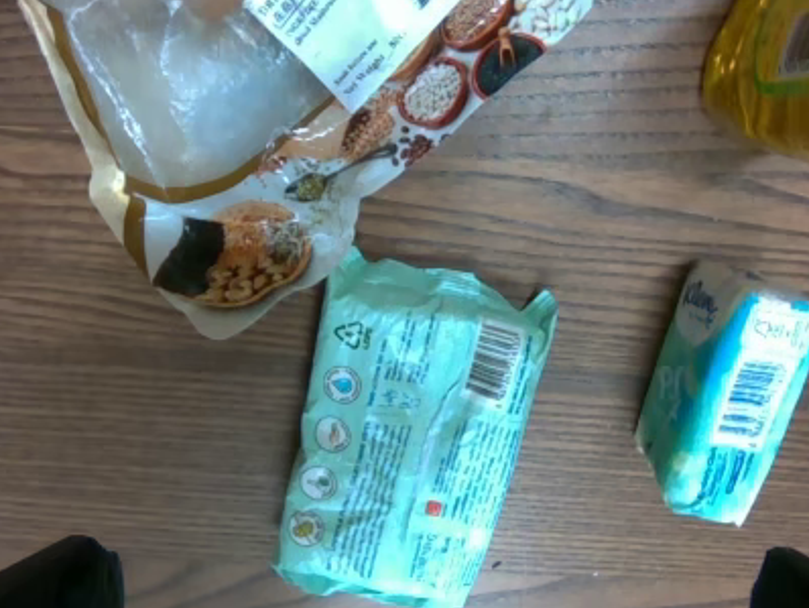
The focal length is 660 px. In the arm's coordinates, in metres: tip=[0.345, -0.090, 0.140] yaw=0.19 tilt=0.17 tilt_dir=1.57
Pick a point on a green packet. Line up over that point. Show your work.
Green packet: pixel (431, 352)
Going straight down, the gripper lands at: (416, 336)
Error right in the image: about 0.005 m
Error up in the image: about -0.005 m
Image right, in the arm's axes = (cos(yaw), sin(yaw)) = (cos(0.19), sin(0.19)) = (0.982, 0.189)
Image up, in the arm's axes = (-sin(yaw), cos(yaw)) = (-0.189, 0.982)
Move = error right * image right + error up * image up = 0.005 * (0.982, 0.189) + (-0.005) * (-0.189, 0.982) = (0.006, -0.004) m
New position = tip + move = (0.345, -0.090) + (0.006, -0.004) = (0.351, -0.094) m
Distance to move = sqrt(0.006^2 + (-0.004)^2) = 0.007 m
Lined up to begin with (within 0.02 m)? 0.007 < 0.02, so yes
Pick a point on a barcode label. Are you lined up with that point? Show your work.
Barcode label: pixel (499, 348)
Going straight down, the gripper lands at: (416, 336)
Error right in the image: about 0.028 m
Error up in the image: about -0.004 m
Image right, in the arm's axes = (cos(yaw), sin(yaw)) = (cos(0.19), sin(0.19)) = (0.982, 0.189)
Image up, in the arm's axes = (-sin(yaw), cos(yaw)) = (-0.189, 0.982)
Move = error right * image right + error up * image up = 0.028 * (0.982, 0.189) + (-0.004) * (-0.189, 0.982) = (0.028, 0.001) m
New position = tip + move = (0.345, -0.090) + (0.028, 0.001) = (0.373, -0.089) m
Distance to move = sqrt(0.028^2 + 0.001^2) = 0.028 m
Lined up (within 0.02 m)? 0.028 >= 0.02, so no
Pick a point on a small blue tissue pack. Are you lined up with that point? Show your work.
Small blue tissue pack: pixel (747, 330)
Going straight down, the gripper lands at: (416, 336)
Error right in the image: about 0.094 m
Error up in the image: about 0.010 m
Image right, in the arm's axes = (cos(yaw), sin(yaw)) = (cos(0.19), sin(0.19)) = (0.982, 0.189)
Image up, in the arm's axes = (-sin(yaw), cos(yaw)) = (-0.189, 0.982)
Move = error right * image right + error up * image up = 0.094 * (0.982, 0.189) + 0.010 * (-0.189, 0.982) = (0.090, 0.028) m
New position = tip + move = (0.345, -0.090) + (0.090, 0.028) = (0.435, -0.062) m
Distance to move = sqrt(0.090^2 + 0.028^2) = 0.094 m
Lined up (within 0.02 m)? 0.094 >= 0.02, so no
